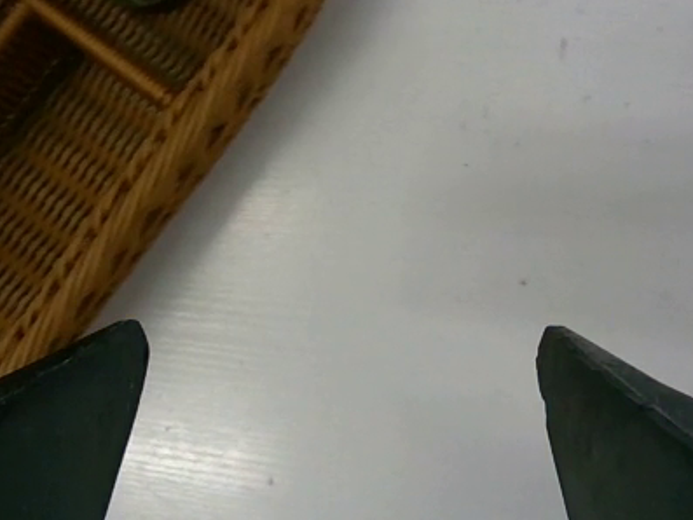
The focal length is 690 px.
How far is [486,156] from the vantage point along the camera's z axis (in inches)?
13.72

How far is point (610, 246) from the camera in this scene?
1.116 feet

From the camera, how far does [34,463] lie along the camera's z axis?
103mm

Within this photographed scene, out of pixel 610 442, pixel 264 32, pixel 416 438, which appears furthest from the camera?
pixel 416 438

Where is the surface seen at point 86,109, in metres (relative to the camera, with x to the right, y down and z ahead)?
(-0.137, -0.080, 0.363)

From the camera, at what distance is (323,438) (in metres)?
0.35

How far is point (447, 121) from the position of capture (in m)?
0.35

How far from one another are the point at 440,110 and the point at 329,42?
0.227ft

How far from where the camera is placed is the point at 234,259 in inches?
14.08

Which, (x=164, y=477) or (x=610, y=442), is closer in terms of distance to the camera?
(x=610, y=442)

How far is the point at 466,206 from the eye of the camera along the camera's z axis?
34.8 cm

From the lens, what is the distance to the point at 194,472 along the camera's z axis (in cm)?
35.3

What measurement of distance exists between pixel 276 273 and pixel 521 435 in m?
0.15

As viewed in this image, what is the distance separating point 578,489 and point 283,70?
28.7 cm

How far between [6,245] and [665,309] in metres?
0.34

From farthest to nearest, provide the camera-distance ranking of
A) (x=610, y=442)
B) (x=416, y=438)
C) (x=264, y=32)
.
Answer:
(x=416, y=438), (x=264, y=32), (x=610, y=442)

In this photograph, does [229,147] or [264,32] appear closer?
[264,32]

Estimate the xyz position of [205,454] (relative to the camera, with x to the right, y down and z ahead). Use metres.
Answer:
(-0.072, 0.100, 0.353)

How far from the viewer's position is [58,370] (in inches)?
4.43

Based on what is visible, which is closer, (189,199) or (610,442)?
(610,442)

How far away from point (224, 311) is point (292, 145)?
0.09 metres

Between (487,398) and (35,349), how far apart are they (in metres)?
0.21

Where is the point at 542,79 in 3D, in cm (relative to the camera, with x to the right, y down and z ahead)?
(10.0, -9.3, 34.8)
